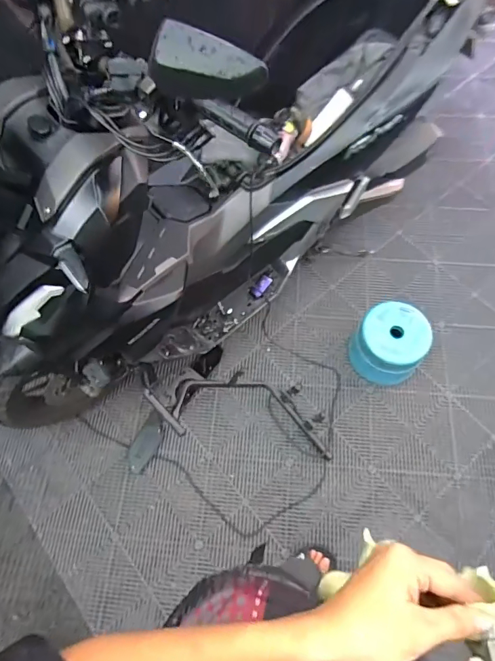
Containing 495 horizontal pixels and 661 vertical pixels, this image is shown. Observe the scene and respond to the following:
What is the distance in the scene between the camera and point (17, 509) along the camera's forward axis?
4.907ft

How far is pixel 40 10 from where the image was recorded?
721 mm

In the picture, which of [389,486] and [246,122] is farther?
[389,486]

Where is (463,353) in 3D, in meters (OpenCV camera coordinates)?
(0.818, 0.089, 1.622)

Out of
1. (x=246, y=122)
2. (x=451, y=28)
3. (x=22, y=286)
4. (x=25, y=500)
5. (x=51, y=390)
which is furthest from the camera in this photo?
(x=25, y=500)

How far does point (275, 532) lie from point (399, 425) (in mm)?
567

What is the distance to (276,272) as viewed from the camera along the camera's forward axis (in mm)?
1424

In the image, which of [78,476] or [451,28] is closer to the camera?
[451,28]

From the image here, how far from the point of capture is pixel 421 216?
6.294ft

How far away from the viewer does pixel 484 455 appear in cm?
147.9

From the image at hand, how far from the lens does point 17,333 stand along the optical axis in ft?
2.792

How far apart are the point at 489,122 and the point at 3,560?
293.3cm

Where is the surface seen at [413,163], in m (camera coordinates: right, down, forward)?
(0.566, -0.566, 1.456)

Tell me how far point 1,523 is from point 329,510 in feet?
3.722

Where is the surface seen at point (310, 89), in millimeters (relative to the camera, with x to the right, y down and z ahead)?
(200, -756, 1347)

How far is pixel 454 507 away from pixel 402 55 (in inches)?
54.01

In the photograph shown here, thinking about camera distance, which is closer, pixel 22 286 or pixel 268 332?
pixel 22 286

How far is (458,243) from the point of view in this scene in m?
1.907

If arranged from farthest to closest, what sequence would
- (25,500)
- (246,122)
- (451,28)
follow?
1. (25,500)
2. (451,28)
3. (246,122)

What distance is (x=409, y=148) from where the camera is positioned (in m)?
1.422

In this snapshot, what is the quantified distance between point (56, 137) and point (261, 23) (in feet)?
4.831

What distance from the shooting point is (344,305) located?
1.729 meters

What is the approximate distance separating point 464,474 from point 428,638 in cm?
132.6
